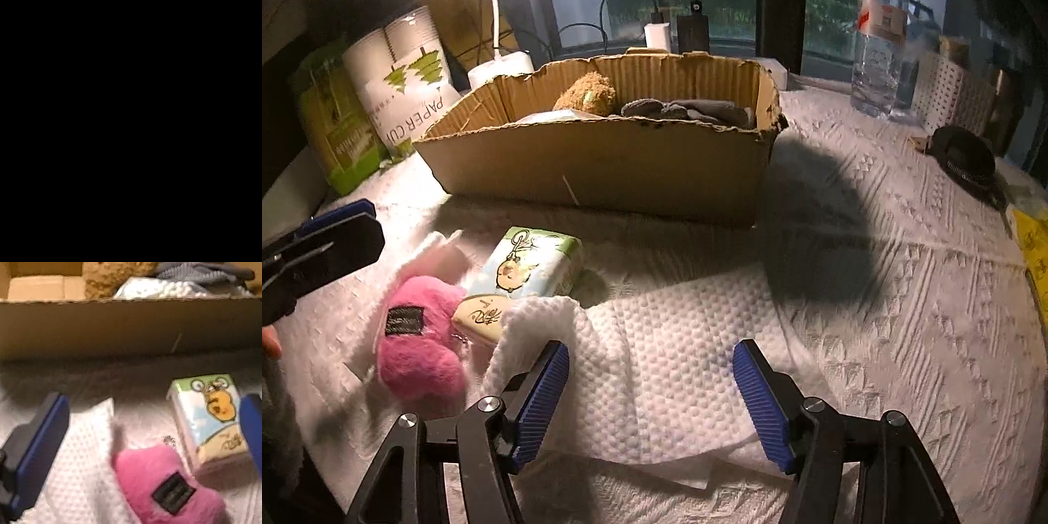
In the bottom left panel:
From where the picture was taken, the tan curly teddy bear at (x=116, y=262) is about 0.238 m away.
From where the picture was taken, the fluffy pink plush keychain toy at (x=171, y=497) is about 0.143 m away.
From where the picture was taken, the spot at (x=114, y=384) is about 0.217 m away.
